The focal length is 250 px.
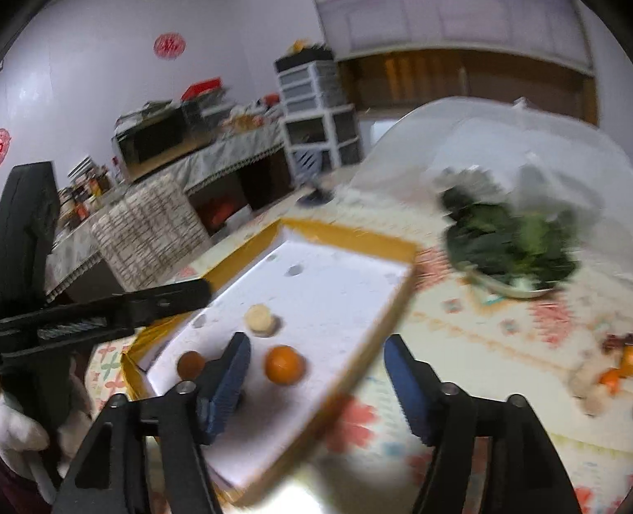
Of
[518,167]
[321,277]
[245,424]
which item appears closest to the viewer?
[245,424]

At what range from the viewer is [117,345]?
0.966ft

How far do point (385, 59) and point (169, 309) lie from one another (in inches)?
67.48

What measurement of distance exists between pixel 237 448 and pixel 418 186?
0.497m

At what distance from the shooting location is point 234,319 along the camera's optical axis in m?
0.292

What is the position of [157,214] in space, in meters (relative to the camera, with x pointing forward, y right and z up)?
(0.818, -0.600, 0.168)

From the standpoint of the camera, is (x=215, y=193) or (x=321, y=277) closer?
(x=321, y=277)

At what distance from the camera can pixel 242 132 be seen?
4.375 feet

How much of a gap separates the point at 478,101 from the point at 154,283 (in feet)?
3.663

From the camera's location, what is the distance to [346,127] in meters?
1.369

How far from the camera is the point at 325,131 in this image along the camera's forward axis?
1.303m

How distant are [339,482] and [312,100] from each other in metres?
1.559

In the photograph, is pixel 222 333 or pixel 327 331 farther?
pixel 222 333

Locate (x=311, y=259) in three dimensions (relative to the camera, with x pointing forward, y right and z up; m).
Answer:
(0.358, -0.008, -0.004)

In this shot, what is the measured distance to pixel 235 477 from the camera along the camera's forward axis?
0.454ft

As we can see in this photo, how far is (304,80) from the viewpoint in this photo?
3.931 ft

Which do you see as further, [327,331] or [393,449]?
[327,331]

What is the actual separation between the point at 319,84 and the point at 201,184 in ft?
2.775

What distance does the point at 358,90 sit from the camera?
4.622 feet

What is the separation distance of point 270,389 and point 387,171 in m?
0.425

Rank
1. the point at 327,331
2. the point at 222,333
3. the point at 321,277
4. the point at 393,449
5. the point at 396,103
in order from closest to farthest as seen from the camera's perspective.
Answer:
the point at 393,449 < the point at 327,331 < the point at 222,333 < the point at 321,277 < the point at 396,103

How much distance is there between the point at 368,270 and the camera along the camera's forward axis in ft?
1.030

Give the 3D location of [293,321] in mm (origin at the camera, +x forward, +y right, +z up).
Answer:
(272, -26, -71)
